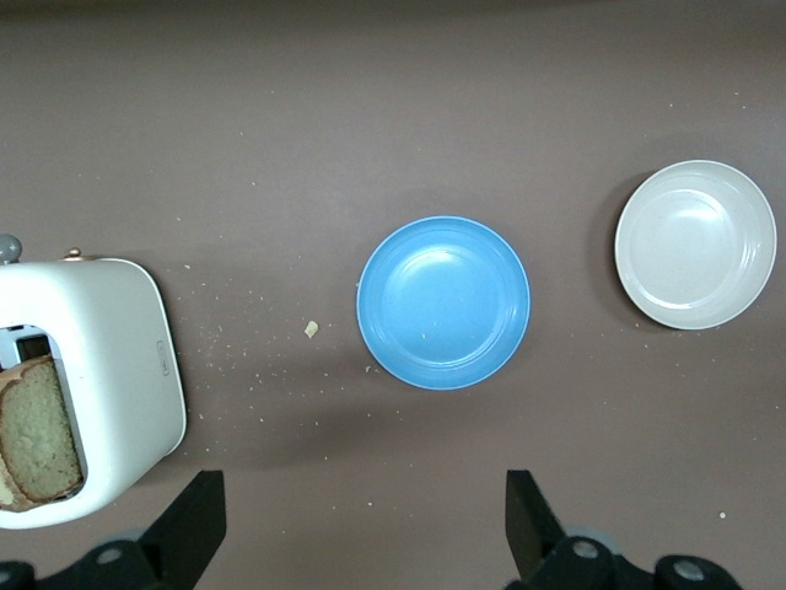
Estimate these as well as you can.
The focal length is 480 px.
Hey, can you tell me whether the blue plate at 443,289 is closer to the camera or farther from it than the bread slice?
Answer: farther
Is the tool center point of the end effector to the right of the toaster?
Answer: yes
The bread slice stays where it is. Does the toaster need to move up or down in the image to get there?
Answer: down
From the camera's view, to reach the bread slice, which way must the blue plate at 443,289 travel horizontally?
Answer: left
With the bread slice as the fixed target, is the blue plate at 443,289 moved down or up in the image?
Answer: down
Moving forward 50 cm, would the gripper's fingertips go farther than the toaster?
Answer: yes
